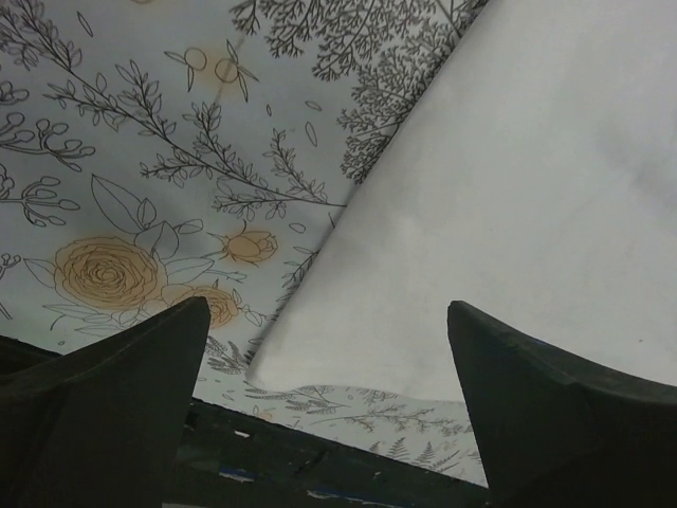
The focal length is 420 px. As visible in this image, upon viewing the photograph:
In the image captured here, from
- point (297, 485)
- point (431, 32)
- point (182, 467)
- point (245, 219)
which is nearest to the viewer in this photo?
point (431, 32)

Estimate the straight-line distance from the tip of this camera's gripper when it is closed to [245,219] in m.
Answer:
0.045

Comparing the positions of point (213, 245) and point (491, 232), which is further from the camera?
point (491, 232)

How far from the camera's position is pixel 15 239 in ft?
0.472

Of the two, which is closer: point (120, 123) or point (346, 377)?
point (120, 123)

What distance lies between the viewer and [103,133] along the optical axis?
0.126 m

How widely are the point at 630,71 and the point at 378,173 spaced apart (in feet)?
0.314

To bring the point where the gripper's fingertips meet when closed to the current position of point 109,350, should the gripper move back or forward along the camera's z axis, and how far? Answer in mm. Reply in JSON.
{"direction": "back", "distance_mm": 56}

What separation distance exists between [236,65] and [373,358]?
16.4 centimetres

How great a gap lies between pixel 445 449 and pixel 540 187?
250 mm

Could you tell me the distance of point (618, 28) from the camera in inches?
5.28

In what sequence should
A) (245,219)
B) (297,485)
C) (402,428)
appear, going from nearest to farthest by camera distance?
(245,219) → (402,428) → (297,485)

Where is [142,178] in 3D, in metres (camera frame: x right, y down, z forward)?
(-0.063, -0.027, 0.138)

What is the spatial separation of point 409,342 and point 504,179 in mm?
102

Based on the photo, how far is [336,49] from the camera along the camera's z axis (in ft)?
0.403

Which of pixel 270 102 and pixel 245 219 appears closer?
pixel 270 102

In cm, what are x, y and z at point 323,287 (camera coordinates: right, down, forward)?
(-0.3, 1.3, 18.7)

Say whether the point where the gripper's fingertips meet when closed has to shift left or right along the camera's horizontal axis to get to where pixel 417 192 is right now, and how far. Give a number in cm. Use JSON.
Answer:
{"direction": "right", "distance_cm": 3.5}

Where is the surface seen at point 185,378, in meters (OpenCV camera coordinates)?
(-0.044, 0.037, 0.126)

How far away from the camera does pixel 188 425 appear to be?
0.246 meters

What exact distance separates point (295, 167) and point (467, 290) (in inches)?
4.39

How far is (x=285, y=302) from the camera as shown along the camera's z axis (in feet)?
0.623

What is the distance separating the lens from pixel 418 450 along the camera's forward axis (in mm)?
330

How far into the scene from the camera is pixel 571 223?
189mm

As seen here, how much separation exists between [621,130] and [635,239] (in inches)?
2.82

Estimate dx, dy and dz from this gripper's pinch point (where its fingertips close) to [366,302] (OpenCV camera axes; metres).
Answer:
(0.019, 0.003, 0.049)

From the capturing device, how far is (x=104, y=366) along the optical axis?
8.4 centimetres
